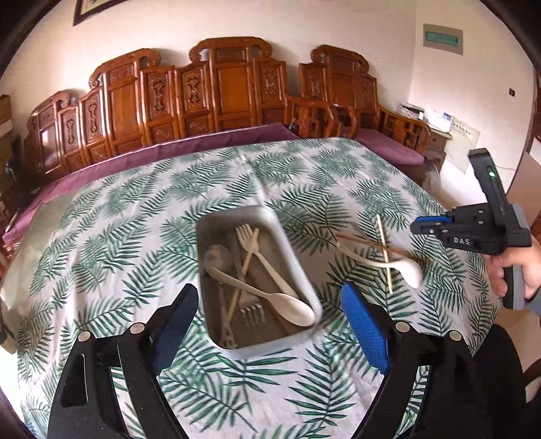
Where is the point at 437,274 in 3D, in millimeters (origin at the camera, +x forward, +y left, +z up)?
(289, -313, -82)

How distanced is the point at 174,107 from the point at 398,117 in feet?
5.001

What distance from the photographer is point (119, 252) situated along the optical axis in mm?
311

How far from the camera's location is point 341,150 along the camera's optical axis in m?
0.672

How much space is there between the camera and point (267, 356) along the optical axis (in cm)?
21.0

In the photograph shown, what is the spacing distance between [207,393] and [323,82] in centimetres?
162.9

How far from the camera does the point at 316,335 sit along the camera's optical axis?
229 millimetres

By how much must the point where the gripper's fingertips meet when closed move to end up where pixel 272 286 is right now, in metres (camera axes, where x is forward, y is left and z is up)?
(0.150, -0.004, -0.043)

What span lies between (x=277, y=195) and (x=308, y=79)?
1.197m

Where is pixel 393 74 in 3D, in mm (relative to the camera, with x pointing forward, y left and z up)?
(1226, -1103, 1395)

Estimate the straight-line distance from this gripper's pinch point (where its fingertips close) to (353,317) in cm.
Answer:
5.6

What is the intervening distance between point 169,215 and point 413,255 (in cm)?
48.8

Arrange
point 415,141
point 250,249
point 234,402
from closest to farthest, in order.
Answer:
point 234,402 < point 250,249 < point 415,141

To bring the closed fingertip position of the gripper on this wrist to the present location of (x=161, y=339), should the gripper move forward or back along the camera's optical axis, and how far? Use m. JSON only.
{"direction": "back", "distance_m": 0.060}

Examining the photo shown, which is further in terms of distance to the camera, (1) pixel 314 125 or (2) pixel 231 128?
(2) pixel 231 128

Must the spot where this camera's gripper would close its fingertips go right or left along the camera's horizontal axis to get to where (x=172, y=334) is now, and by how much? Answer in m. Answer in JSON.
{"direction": "left", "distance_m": 0.045}

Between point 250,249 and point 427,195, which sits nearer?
point 250,249

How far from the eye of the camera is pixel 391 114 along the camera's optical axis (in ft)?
3.927

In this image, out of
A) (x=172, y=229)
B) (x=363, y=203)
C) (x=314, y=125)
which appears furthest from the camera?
(x=314, y=125)

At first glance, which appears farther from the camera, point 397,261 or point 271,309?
point 397,261

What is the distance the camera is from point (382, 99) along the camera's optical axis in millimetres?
1364

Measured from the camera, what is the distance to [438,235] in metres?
0.191

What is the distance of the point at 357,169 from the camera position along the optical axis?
56.1 centimetres

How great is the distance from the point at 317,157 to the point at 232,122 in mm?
801

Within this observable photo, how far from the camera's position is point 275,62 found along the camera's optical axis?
1.014 metres

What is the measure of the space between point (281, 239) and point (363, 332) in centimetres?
21.5

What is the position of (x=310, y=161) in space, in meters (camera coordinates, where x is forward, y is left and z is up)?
(0.576, -0.116, 0.198)
